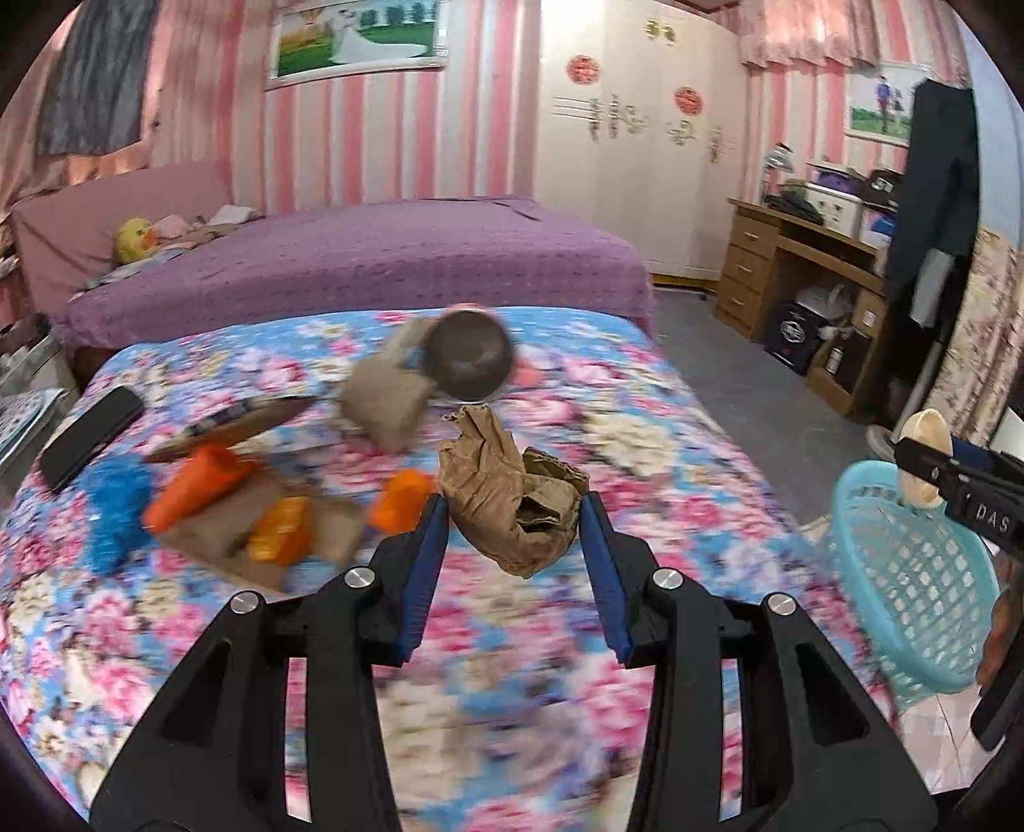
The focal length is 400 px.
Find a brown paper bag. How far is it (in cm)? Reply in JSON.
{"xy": [513, 507], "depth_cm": 11.1}
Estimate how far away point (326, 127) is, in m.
2.026
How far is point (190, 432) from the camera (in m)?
0.158
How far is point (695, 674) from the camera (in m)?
0.047
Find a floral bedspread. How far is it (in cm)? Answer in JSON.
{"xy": [513, 723], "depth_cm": 12.6}
